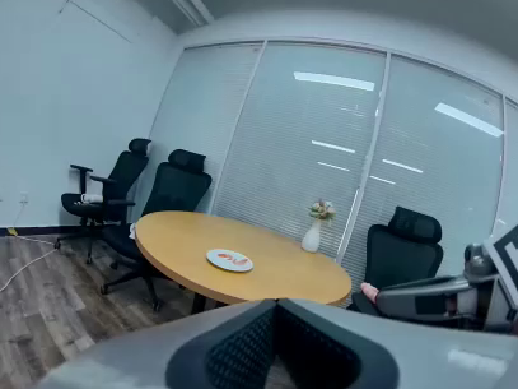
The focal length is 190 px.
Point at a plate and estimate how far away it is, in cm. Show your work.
Location: (229, 260)
Opposite edges: (206, 256), (253, 265)
Size in pixels = sqrt((253 - 206)^2 + (265 - 256)^2) = 48 px
True size ≈ 15.4 cm
Depth = focal length * true size / size in pixels = 190 * 15.4 / 48 = 61.0 cm
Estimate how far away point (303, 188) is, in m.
1.316
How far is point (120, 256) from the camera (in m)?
1.494
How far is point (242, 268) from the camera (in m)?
0.561
